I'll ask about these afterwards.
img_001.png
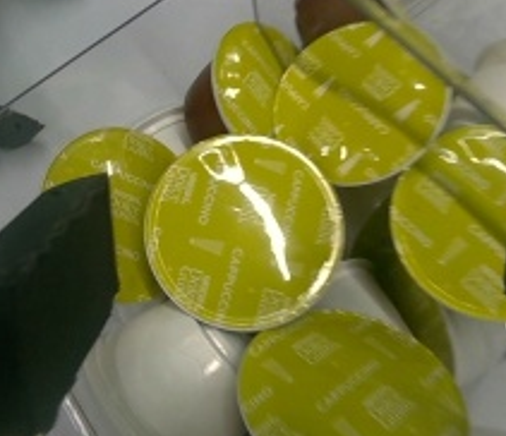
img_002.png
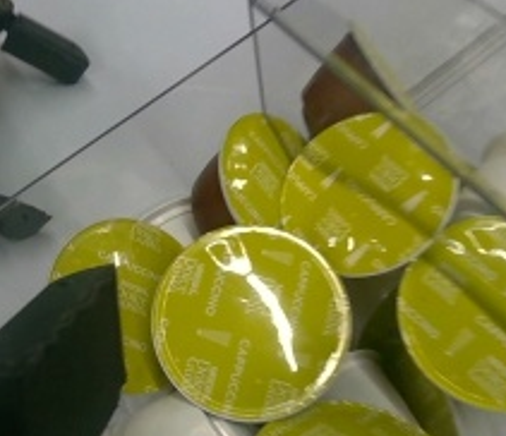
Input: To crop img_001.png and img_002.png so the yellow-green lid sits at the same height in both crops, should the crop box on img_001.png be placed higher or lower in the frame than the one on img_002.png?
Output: Higher
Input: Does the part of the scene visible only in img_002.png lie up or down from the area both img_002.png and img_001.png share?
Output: Up
